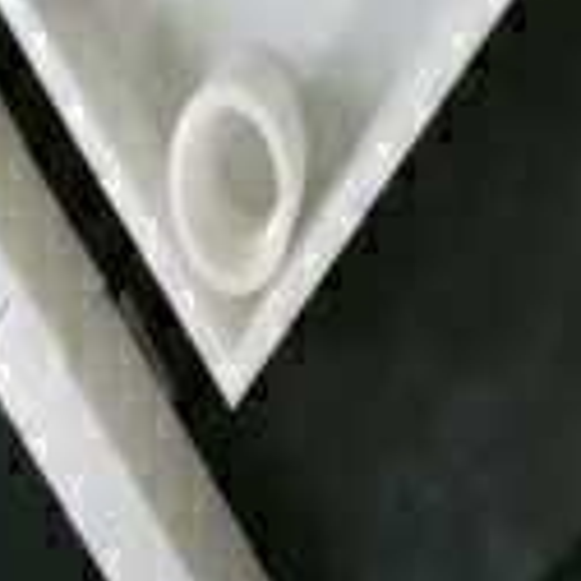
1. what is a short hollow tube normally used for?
it's normally used as a spacer or sleeve, or to let something pass through it.
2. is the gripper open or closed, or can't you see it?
can't tell from this view
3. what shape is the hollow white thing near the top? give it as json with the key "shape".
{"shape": "hollow cylinder"}
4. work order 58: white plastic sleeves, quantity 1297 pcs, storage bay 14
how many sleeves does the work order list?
1297 pcs
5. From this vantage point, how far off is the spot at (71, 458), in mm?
222
